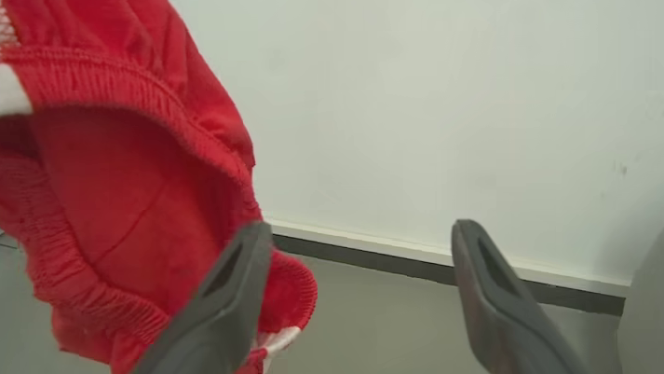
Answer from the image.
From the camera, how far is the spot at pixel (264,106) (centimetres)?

75.1 cm

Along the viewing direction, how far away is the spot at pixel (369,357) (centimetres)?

66.0 cm

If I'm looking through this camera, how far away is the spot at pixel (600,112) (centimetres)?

54.1 cm

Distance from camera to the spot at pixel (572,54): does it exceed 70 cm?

No

